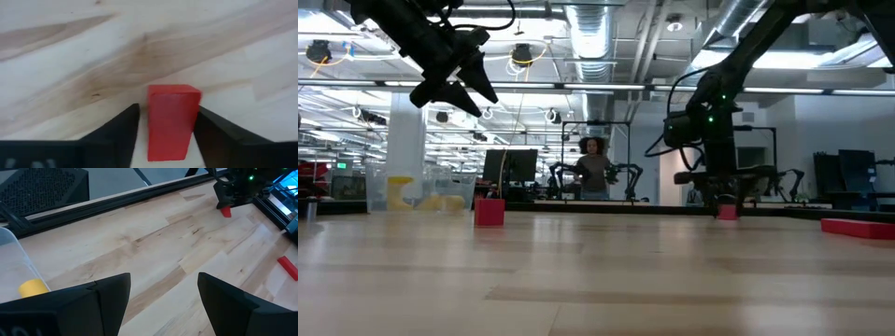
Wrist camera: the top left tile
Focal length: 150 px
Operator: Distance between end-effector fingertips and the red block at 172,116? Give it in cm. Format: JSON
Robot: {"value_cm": 2.1}
